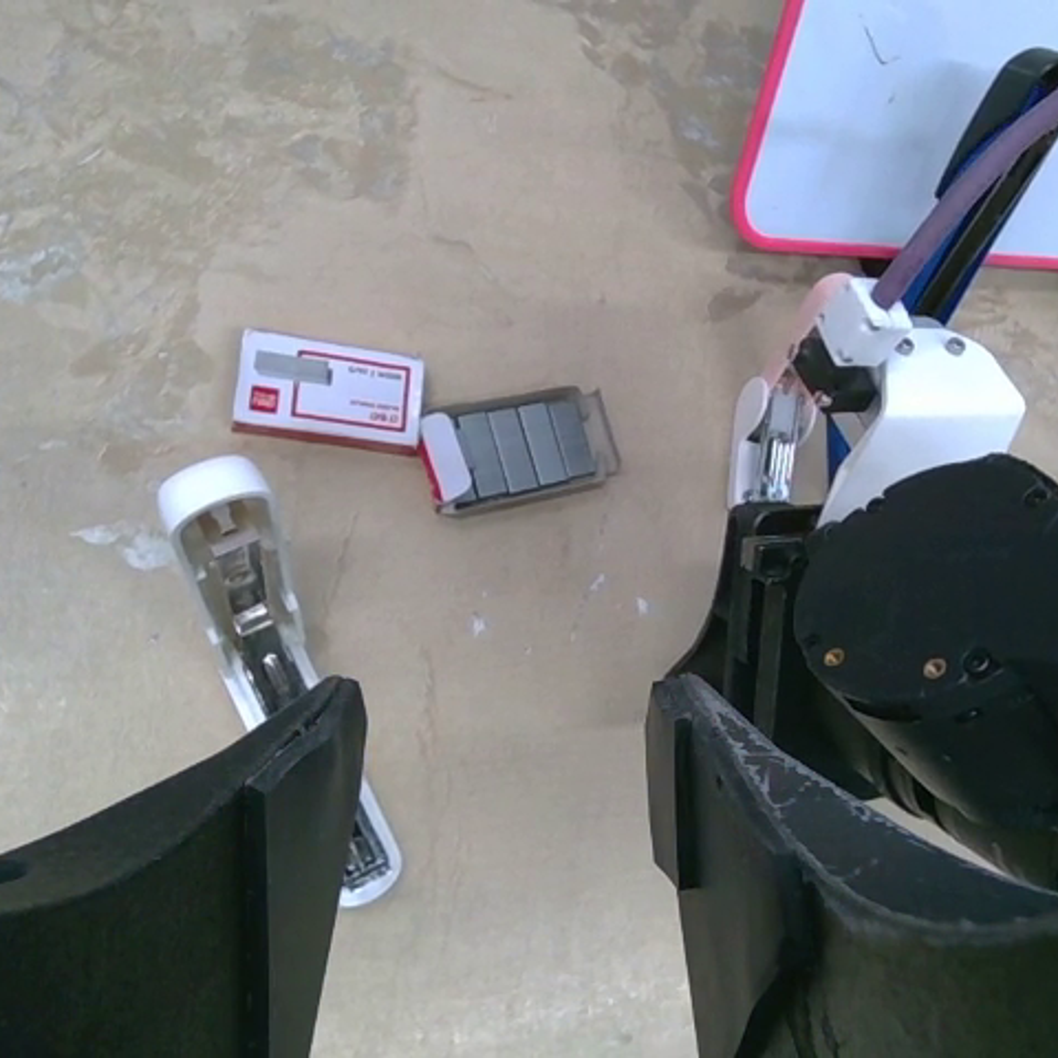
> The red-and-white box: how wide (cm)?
3.7
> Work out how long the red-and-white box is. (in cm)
6.8
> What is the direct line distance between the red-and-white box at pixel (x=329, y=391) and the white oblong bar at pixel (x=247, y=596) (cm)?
10.5
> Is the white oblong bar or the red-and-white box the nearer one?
white oblong bar
